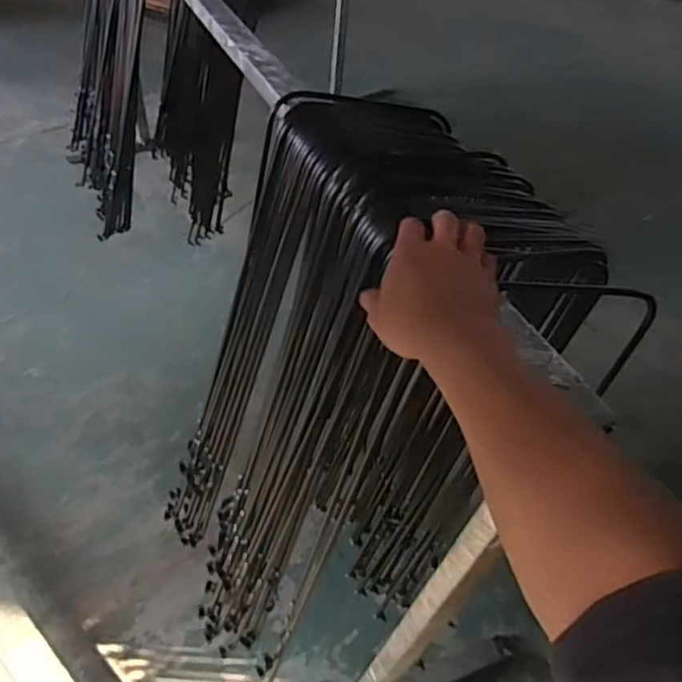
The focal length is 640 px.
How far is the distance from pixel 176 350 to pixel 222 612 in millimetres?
1082

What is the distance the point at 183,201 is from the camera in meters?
2.55

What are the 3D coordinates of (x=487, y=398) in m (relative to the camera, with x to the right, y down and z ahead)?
(0.097, 0.038, 0.431)

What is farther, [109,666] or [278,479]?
[109,666]

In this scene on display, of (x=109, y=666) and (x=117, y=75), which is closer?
(x=109, y=666)

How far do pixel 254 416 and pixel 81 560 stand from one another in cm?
83.5

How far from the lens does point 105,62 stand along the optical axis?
211.3cm

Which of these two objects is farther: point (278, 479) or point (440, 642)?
point (440, 642)

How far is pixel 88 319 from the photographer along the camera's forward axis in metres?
2.22

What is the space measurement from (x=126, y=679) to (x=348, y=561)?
0.56 m

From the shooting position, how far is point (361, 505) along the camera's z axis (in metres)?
1.47

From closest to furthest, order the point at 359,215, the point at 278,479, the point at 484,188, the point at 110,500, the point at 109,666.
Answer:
the point at 359,215
the point at 484,188
the point at 278,479
the point at 109,666
the point at 110,500

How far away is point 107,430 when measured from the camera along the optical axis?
197.9cm

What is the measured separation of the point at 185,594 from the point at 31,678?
369 mm

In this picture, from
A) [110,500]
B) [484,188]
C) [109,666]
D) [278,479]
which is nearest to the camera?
[484,188]

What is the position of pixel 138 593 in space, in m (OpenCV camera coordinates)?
(-0.518, 0.646, 1.628)

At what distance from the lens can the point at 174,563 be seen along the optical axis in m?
1.65

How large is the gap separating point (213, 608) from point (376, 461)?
44.1 cm

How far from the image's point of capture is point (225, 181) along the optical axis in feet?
7.46

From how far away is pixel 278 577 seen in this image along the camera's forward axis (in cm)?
108.8

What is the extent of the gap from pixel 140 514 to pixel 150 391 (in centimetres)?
43.2

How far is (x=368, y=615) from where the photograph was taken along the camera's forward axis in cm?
152.0

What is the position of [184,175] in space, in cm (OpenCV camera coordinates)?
(-60.5, -64.3, 247.3)
